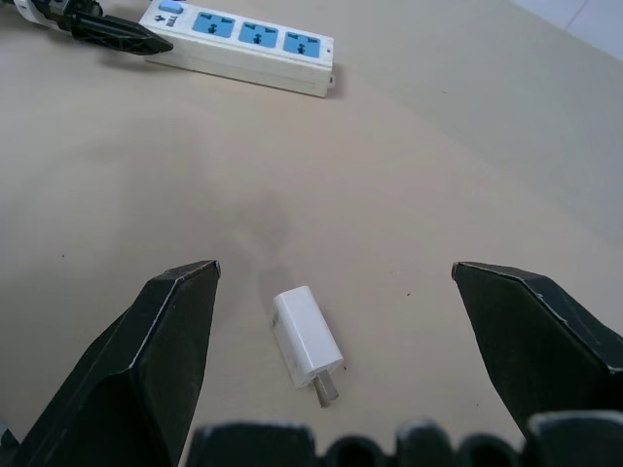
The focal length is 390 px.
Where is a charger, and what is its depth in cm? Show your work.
Location: (305, 336)
Endpoints: (282, 293), (331, 399)
Size in pixels = sqrt((331 - 282)^2 + (399 - 293)^2) = 117 px
Real size: about 6.7 cm
Depth = focal length * real size / size in pixels = 390 * 6.7 / 117 = 22.3 cm
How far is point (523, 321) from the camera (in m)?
0.073
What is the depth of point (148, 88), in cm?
33.9
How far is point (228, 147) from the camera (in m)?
0.323
